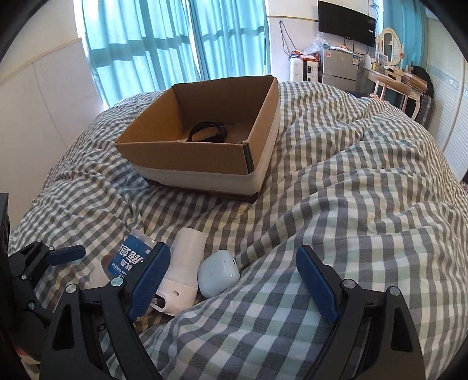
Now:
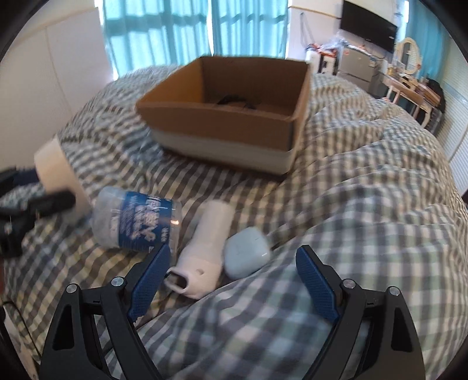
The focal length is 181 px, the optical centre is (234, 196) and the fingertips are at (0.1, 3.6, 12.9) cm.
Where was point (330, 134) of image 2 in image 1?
[303, 145]
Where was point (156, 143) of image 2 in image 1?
[140, 176]
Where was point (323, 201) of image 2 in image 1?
[286, 219]
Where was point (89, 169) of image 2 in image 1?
[81, 205]
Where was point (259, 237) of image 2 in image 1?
[228, 259]
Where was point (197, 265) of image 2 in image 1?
[173, 287]
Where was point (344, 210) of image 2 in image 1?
[307, 227]
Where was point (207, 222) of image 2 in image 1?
[181, 248]
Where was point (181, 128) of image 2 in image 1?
[155, 162]
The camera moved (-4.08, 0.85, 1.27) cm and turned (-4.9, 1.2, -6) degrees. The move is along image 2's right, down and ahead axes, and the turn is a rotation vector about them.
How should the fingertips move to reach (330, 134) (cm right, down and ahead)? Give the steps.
Match in image 1: (303, 145)
Lens distortion: too large to triangulate
Estimated depth ≈ 24.6 cm
Right of the camera ≈ 15.3 cm
Down from the camera ≈ -9.8 cm
Offset = (right, down, depth) - fingertips = (15.3, -9.8, 24.6) - (0.1, 3.6, 12.9) = (15.2, -13.4, 11.7) cm
Would the fingertips close on that exact spot? no
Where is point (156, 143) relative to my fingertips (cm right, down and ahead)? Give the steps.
Match in image 1: (140, 176)
Lens distortion: too large to triangulate
Estimated depth ≈ 27.5 cm
Right of the camera ≈ -13.0 cm
Down from the camera ≈ -8.8 cm
Offset = (right, down, depth) - fingertips = (-13.0, -8.8, 27.5) - (0.1, 3.6, 12.9) = (-13.1, -12.4, 14.6) cm
Would the fingertips close on that exact spot? no
